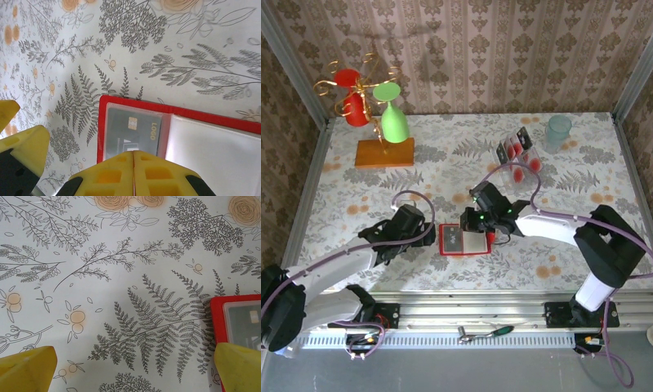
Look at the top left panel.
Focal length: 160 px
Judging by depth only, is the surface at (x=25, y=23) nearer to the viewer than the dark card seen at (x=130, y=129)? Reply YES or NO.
NO

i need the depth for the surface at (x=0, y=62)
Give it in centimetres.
36.1

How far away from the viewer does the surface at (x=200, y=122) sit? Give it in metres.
0.121

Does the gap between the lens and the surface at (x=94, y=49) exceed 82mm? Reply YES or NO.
YES

